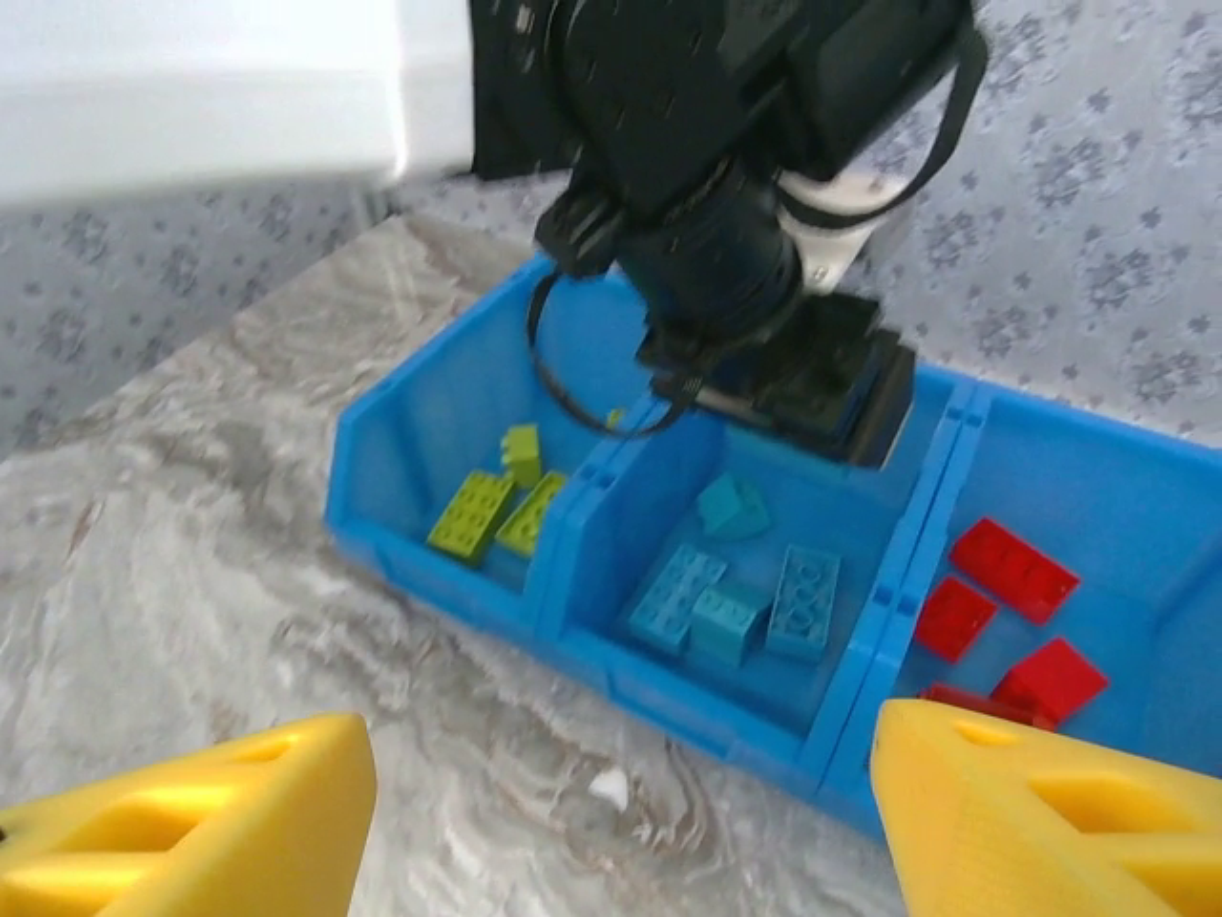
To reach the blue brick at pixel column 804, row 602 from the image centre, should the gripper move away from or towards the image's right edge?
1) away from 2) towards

2) towards

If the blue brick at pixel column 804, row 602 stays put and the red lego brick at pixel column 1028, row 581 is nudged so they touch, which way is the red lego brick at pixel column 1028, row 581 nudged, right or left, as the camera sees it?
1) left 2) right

1) left

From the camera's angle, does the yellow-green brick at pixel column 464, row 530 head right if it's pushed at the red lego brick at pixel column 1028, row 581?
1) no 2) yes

2) yes

